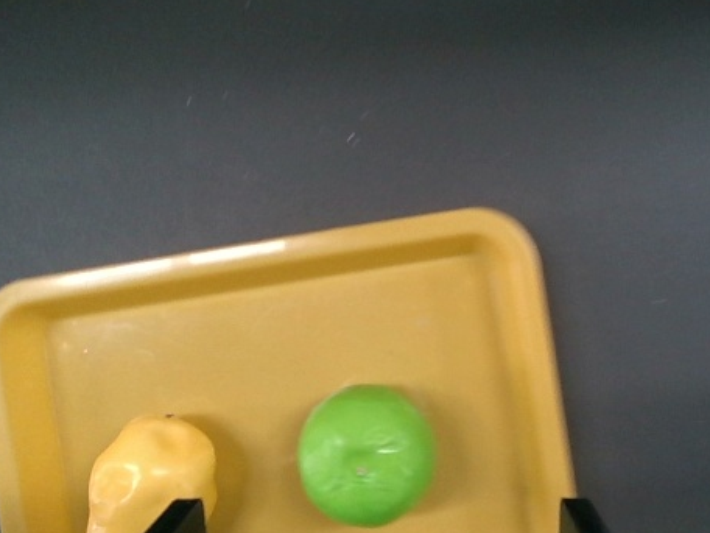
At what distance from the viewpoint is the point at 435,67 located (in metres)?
0.378

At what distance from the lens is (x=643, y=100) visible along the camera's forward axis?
1.193ft

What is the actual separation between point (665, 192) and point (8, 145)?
1.345 ft

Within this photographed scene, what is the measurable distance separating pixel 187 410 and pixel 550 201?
0.845 feet

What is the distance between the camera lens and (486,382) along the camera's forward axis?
1.177 feet

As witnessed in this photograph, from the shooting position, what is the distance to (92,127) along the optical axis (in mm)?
397

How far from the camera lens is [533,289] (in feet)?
1.088

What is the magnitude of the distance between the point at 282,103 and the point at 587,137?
190 mm

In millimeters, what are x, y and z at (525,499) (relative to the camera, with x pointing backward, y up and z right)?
(-349, -142, 103)

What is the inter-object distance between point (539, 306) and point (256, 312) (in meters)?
0.170

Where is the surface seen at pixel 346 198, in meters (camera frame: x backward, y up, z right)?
(-0.378, 0.041, -0.004)

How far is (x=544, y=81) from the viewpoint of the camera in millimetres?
371

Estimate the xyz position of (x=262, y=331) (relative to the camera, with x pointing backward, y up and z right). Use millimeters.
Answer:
(-375, -40, -56)

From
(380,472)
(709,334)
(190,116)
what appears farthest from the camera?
(190,116)

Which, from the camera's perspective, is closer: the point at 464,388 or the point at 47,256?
the point at 464,388

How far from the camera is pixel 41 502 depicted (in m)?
0.359

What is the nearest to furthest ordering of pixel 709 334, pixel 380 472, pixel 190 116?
pixel 380 472, pixel 709 334, pixel 190 116

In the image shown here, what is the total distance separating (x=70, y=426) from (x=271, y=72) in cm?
25.2

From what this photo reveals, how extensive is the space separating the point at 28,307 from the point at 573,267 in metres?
0.324

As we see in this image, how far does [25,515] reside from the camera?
1.141ft

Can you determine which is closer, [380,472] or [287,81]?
[380,472]

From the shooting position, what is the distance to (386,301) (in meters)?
0.369
